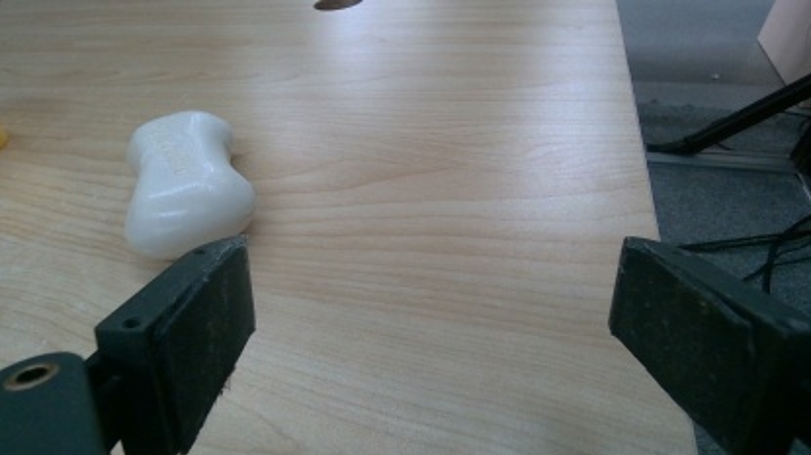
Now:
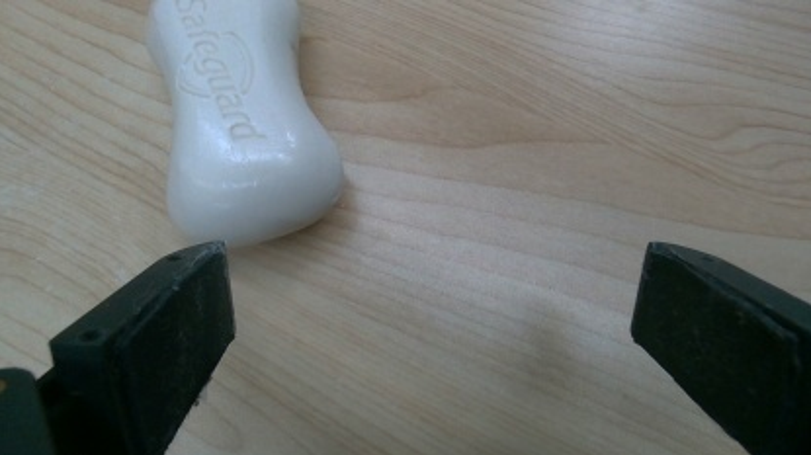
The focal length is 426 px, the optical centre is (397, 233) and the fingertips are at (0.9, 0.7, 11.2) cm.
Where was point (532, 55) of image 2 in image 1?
[393, 138]
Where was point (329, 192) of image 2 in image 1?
[245, 205]
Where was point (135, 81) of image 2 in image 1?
[116, 195]
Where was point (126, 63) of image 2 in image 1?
[111, 187]
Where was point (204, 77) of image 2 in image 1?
[161, 154]
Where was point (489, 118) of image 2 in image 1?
[365, 171]
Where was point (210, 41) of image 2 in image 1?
[167, 139]
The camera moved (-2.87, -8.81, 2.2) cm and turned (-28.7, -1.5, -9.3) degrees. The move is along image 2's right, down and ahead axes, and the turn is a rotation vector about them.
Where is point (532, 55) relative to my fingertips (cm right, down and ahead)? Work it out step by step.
Match in image 1: (393, 138)
Lens distortion: small
Corrected for the turn = (393, 138) rotated by (28.7, 1.5, 9.3) degrees = (446, -138)
Parallax in y = -138 − 55 = -193 px
Pixels from centre = -138 − 233 = -371 px
Depth = (focal length × move down − pixels from centre × move ahead) ÷ parallax = (426 × (-8.81) − (-371) × 2.2) ÷ (-193) = (-3753.06 − (-816.2)) ÷ (-193) = -2936.86 ÷ (-193) = 15.2 cm
Right of the camera = (x − centre x) × depth ÷ focal length = (532 − 397) × 15.2 ÷ 426 = 4.8 cm
Down from the camera = (y − centre y) × depth ÷ focal length = (55 − 233) × 15.2 ÷ 426 = -6.4 cm
Offset = (right, down, depth) − fingertips = (4.8, -6.4, 15.2) − (0.9, 0.7, 11.2) = (3.9, -7.1, 4.0) cm
Would the fingertips close on that exact spot? no
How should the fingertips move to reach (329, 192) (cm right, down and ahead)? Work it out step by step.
Match in image 1: (245, 205)
Lens distortion: small
Corrected for the turn = (245, 205) rotated by (28.7, 1.5, 9.3) degrees = (256, -66)
Parallax in y = -66 − 192 = -258 px
Pixels from centre = -66 − 233 = -299 px
Depth = (focal length × move down − pixels from centre × move ahead) ÷ parallax = (426 × (-8.81) − (-299) × 2.2) ÷ (-258) = (-3753.06 − (-657.8)) ÷ (-258) = -3095.26 ÷ (-258) = 12.0 cm
Right of the camera = (x − centre x) × depth ÷ focal length = (329 − 397) × 12.0 ÷ 426 = -1.9 cm
Down from the camera = (y − centre y) × depth ÷ focal length = (192 − 233) × 12.0 ÷ 426 = -1.2 cm
Offset = (right, down, depth) − fingertips = (-1.9, -1.2, 12.0) − (0.9, 0.7, 11.2) = (-2.8, -1.9, 0.8) cm
Would the fingertips close on that exact spot? maybe
